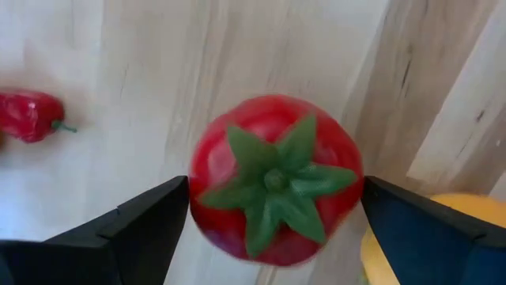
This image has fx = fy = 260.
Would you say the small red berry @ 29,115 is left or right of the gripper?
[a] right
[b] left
[b] left
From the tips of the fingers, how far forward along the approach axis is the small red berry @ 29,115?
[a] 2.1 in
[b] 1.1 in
[b] 1.1 in
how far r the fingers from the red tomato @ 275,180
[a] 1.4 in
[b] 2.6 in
[a] 1.4 in
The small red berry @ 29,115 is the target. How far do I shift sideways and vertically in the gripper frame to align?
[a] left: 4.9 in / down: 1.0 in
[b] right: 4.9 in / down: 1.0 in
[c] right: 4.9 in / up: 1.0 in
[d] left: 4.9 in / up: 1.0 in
[d] left: 4.9 in / up: 1.0 in
